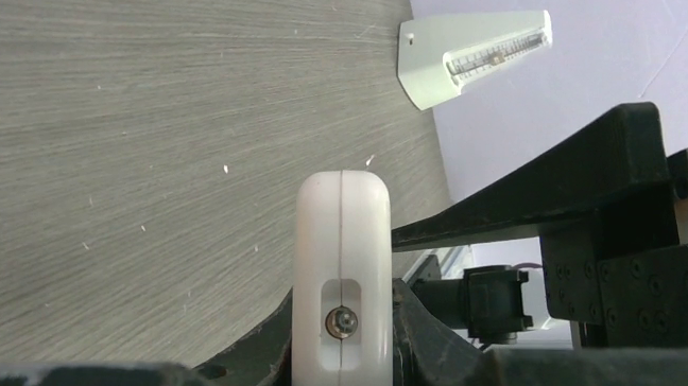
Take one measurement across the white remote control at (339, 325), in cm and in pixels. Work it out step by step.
Physical size ~ 1.7 cm
Endpoints: (292, 325), (392, 325)
Apparent size = 392 - 292 = 100 px
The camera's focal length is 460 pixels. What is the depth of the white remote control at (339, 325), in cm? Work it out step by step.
Depth = focal length * physical size / apparent size = 460 * 1.7 / 100 = 7.8 cm
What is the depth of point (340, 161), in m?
0.468
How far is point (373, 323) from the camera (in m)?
0.079
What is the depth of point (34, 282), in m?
0.205
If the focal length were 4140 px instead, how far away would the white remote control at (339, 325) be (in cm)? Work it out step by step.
Depth = focal length * physical size / apparent size = 4140 * 1.7 / 100 = 70.4 cm
